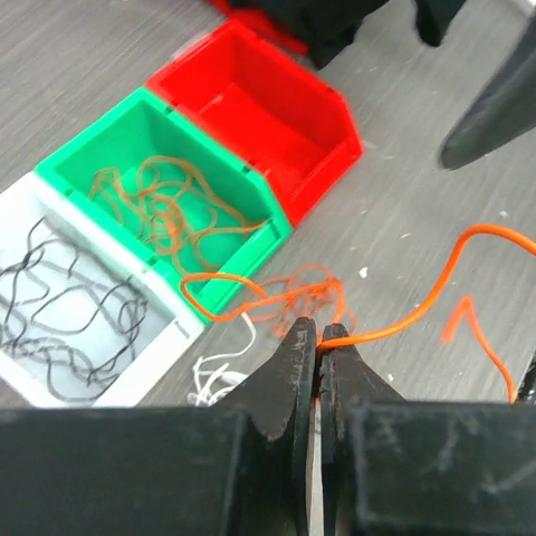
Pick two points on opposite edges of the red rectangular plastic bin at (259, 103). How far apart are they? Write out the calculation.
Real size ~ 18.4 cm
Edge pixels: (194, 44), (337, 179)
Size in the image = sqrt((337 - 194)**2 + (179 - 44)**2) = 197 px
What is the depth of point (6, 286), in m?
0.404
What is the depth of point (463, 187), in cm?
54.8
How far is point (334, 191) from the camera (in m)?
0.515
